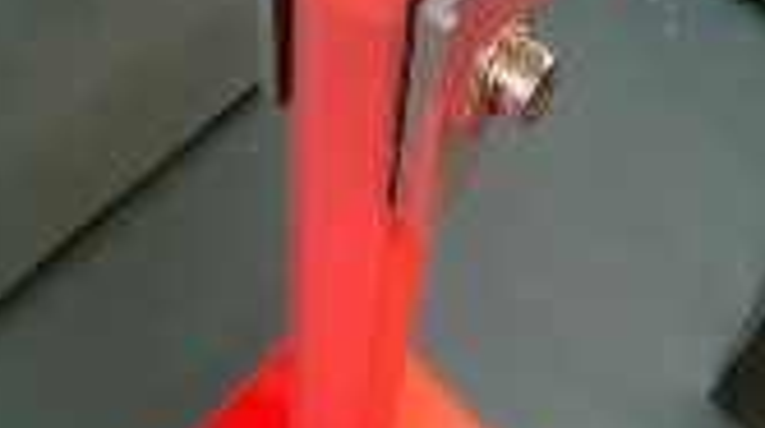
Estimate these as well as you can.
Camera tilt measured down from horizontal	47°
